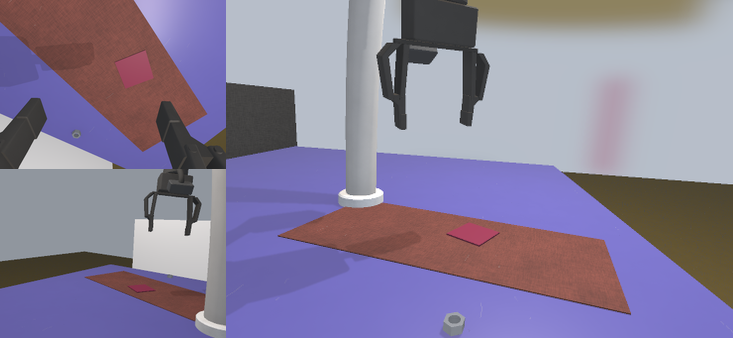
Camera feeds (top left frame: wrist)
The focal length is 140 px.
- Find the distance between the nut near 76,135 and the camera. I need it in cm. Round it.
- 38 cm
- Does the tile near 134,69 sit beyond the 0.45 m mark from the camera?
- No
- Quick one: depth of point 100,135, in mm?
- 386 mm
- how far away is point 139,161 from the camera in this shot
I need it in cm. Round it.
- 44 cm
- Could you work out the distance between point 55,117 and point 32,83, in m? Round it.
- 0.10 m
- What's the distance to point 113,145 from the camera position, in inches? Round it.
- 16 in
